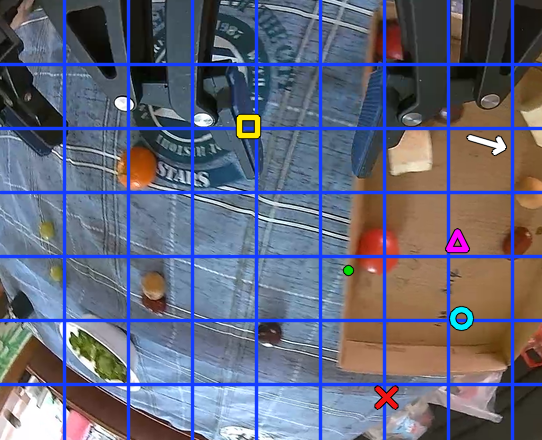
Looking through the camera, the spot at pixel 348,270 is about 0.180m away.
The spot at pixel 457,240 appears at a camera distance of 0.178m.
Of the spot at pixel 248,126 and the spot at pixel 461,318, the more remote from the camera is the spot at pixel 461,318.
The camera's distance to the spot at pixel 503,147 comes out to 0.138m.
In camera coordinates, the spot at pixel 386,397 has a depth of 0.284m.
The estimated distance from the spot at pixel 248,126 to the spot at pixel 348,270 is 0.126m.
